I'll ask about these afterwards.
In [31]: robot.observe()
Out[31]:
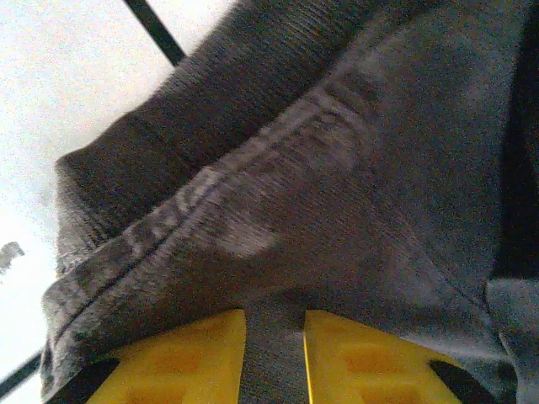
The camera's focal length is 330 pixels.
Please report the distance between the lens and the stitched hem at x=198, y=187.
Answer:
0.086 meters.
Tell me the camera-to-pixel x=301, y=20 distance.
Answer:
0.080 meters.
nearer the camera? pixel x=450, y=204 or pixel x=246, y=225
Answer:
Pixel x=246, y=225.
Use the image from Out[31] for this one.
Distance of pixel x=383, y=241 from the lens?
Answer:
0.103 meters.
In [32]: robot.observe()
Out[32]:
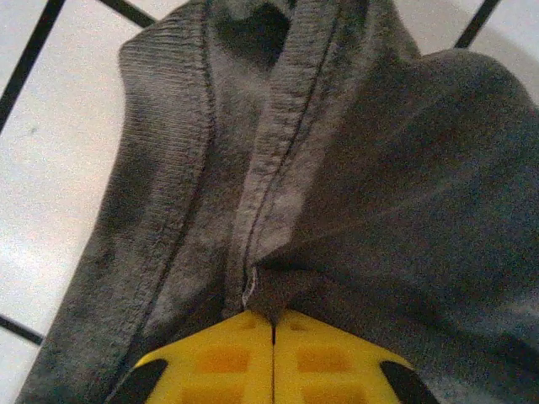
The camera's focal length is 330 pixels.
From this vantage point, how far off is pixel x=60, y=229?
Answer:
0.099 meters.
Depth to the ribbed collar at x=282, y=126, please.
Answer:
0.082 meters.
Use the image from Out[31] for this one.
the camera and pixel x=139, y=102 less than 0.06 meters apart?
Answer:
No.
